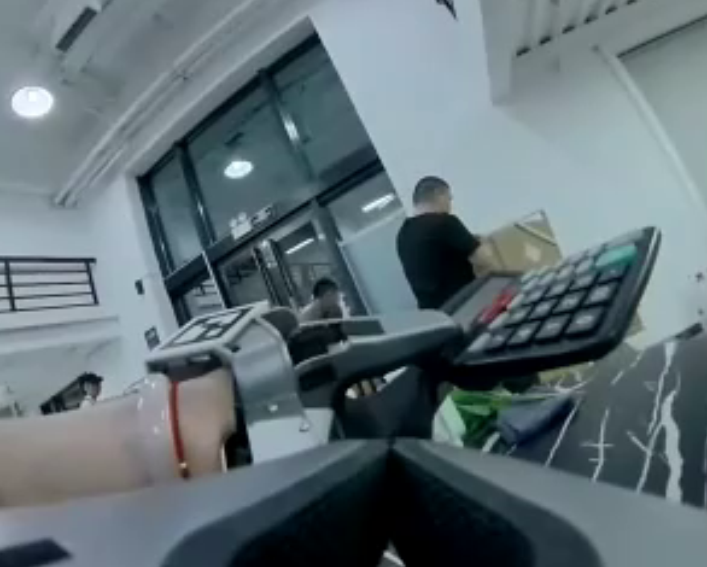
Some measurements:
Q: Of the point at (138, 276) and the point at (92, 478), which sits deeper in the scene?
A: the point at (92, 478)
B: the point at (138, 276)
A: B: the point at (138, 276)
Q: how far away is the point at (269, 27) from the point at (138, 276)
A: 3.6 meters
B: 6.3 meters
A: A: 3.6 meters
Q: The point at (83, 6) or the point at (305, 54), farther from camera?
A: the point at (305, 54)
B: the point at (83, 6)
A: A: the point at (305, 54)
